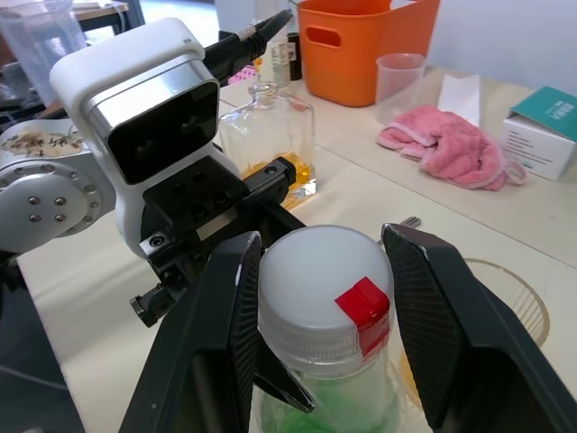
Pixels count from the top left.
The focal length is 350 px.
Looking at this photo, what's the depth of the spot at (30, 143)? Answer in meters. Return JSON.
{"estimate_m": 0.181}

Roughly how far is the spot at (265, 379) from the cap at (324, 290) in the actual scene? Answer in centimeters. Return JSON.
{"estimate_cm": 4.2}

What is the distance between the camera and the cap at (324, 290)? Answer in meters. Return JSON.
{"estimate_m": 0.086}

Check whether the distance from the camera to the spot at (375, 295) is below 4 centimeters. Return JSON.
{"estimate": false}

